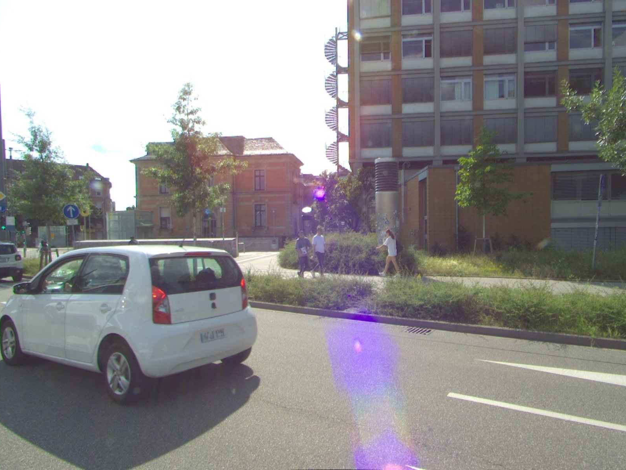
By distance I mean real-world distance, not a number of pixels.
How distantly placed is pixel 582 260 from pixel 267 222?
37.3m

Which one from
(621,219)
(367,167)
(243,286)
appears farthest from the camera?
(367,167)

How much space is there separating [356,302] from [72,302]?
18.3 feet

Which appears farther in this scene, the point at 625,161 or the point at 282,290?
the point at 282,290

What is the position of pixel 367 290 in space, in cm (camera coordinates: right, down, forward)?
(136, 132, 935)

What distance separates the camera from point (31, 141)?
18.8 m

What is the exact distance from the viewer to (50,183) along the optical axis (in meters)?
19.2

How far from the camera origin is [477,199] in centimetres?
1633

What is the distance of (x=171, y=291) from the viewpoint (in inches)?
150

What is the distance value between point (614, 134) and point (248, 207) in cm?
4403

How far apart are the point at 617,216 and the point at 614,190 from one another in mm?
3693

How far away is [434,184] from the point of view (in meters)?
21.0

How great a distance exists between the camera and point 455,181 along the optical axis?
68.0 feet

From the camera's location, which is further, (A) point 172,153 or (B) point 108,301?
(A) point 172,153

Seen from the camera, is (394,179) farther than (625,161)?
Yes

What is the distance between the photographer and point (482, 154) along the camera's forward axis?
15.2 meters

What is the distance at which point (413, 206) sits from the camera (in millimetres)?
25331

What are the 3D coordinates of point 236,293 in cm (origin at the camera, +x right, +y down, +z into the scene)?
(-85, 63, 437)

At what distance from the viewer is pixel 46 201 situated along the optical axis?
18.0 meters

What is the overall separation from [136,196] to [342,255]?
42013 mm

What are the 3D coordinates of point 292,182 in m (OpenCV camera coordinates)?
(-2.52, -6.18, 47.50)

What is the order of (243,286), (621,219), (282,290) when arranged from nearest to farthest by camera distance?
(243,286)
(282,290)
(621,219)

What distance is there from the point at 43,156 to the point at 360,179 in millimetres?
20022
